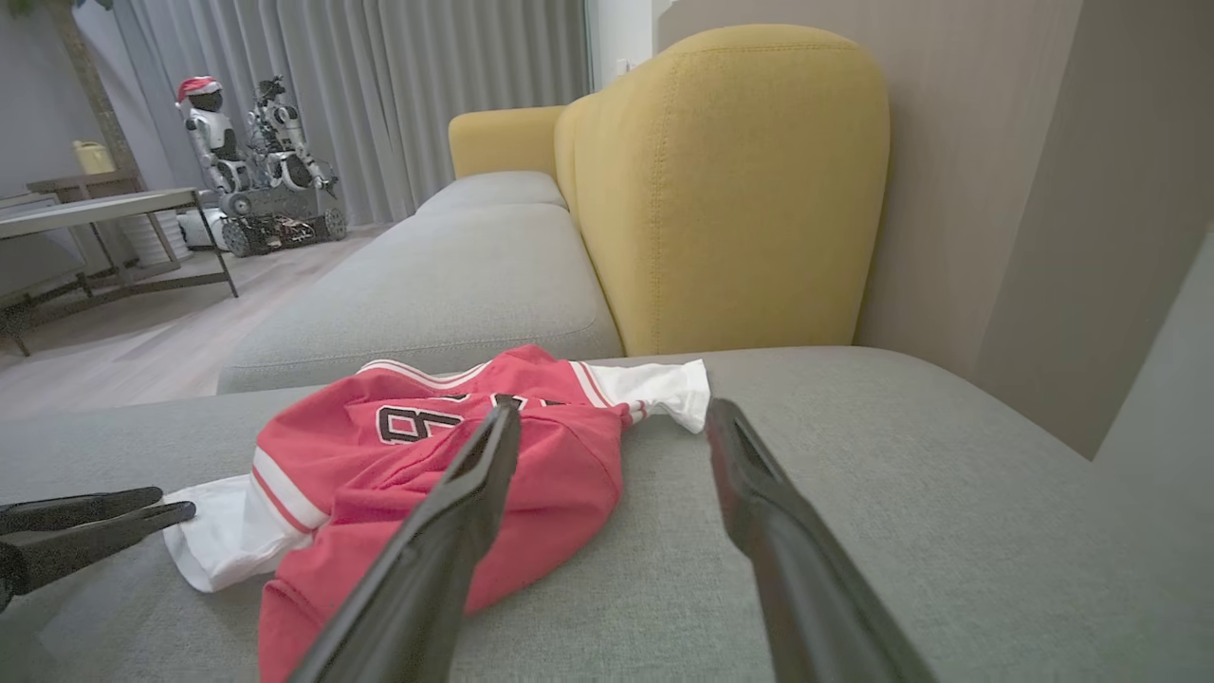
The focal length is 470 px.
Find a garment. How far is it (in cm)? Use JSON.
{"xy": [356, 452], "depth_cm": 26.8}
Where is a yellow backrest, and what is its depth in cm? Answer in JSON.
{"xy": [723, 153], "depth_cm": 49.9}
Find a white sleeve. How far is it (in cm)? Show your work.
Location: (659, 390)
Opposite edges: (592, 398), (709, 395)
Size in the image = √((709 - 592)² + (398 - 395)²) = 117 px
Real size ≈ 9.2 cm
Distance = focal length · real size / size in the image = 470 · 9.2 / 117 = 37.0 cm
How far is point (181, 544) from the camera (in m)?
0.254
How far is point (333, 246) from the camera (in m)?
2.854
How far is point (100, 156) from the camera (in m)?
2.231
